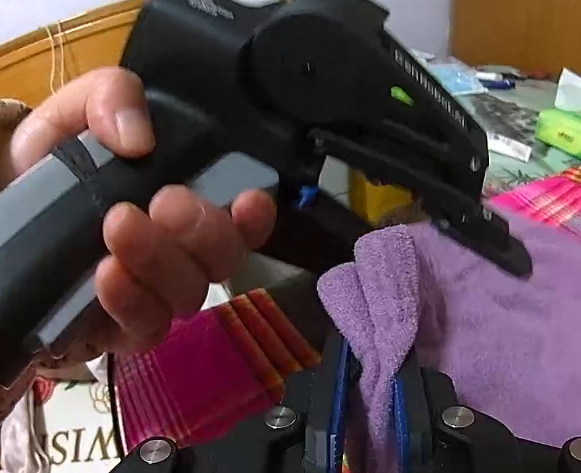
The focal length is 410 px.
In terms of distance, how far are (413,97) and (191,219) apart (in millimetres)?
75

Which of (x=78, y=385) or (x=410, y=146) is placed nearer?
(x=410, y=146)

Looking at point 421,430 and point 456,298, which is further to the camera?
point 456,298

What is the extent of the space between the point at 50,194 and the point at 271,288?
0.140 meters

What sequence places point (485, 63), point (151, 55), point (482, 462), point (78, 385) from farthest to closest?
point (485, 63) → point (78, 385) → point (151, 55) → point (482, 462)

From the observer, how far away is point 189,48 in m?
0.110

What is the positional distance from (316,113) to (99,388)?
22.66 inches

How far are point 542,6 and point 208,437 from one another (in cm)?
131.0

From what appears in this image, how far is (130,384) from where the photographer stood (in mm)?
182

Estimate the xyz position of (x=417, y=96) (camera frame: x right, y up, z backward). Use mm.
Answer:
(38, 43, -116)

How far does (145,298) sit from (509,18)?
1.395 m

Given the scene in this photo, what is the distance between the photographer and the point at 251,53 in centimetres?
11.1

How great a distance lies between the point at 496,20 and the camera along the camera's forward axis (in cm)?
111.0

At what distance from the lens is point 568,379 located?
0.411ft

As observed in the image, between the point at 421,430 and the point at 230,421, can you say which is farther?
the point at 230,421

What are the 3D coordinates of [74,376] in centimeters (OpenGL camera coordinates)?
(-34.1, -20.8, -54.1)

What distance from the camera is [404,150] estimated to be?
0.452 feet

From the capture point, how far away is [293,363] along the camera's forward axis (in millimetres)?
181

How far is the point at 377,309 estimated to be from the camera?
0.114 m

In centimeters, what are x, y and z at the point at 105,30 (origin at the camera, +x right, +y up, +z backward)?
(-54.6, 55.5, -96.1)

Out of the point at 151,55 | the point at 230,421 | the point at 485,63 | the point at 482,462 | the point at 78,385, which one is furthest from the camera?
the point at 485,63

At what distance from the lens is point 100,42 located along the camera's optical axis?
38.33 inches

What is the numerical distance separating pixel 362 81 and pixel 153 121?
2.53 inches
